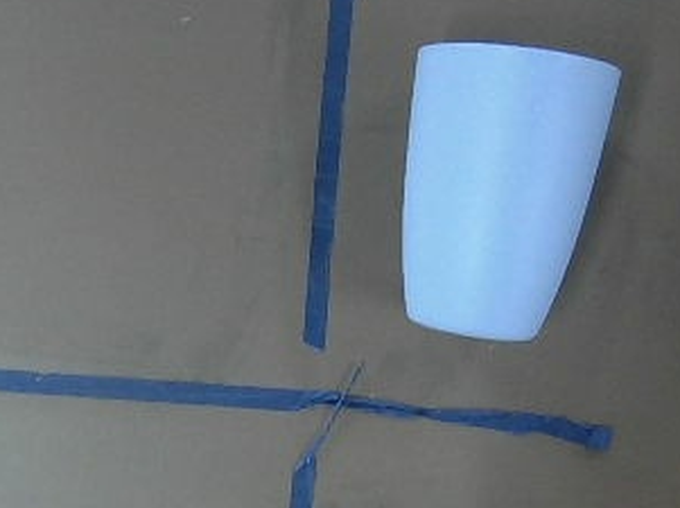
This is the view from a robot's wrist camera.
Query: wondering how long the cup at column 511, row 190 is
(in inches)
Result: 4 in
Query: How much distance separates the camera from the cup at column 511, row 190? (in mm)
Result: 397 mm
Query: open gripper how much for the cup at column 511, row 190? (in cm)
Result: 7 cm
